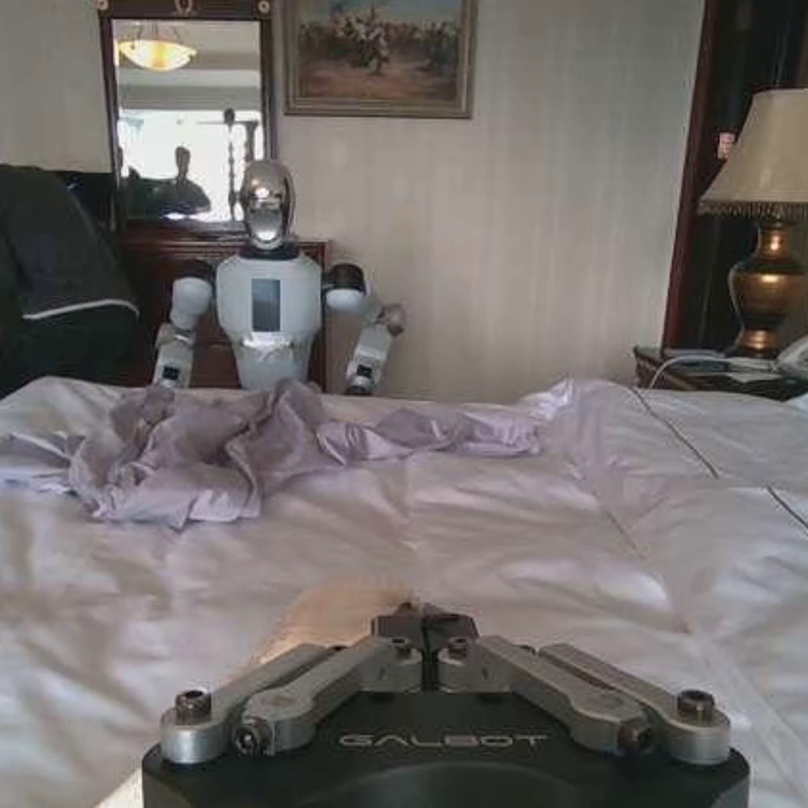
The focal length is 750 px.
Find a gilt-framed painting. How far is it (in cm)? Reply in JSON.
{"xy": [371, 50], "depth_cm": 314.2}
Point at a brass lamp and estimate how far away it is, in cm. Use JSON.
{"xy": [784, 175], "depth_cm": 199.0}
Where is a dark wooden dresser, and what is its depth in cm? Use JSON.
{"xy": [156, 256], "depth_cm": 293.2}
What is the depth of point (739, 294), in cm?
220.7
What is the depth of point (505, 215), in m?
3.37
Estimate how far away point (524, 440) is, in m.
1.34
